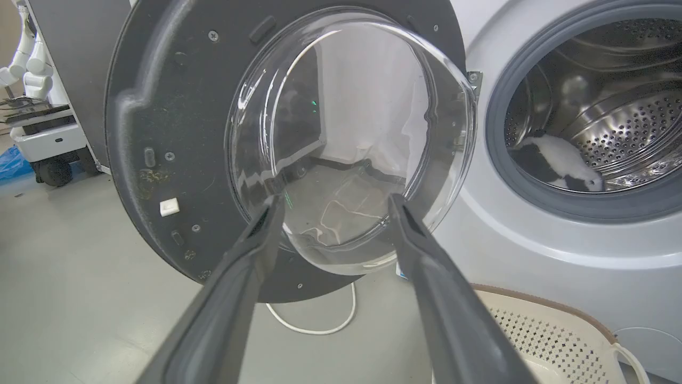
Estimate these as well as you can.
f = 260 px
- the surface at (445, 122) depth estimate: 31.8 centimeters
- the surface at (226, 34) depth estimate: 20.9 centimeters
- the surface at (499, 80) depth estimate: 42.0 centimeters
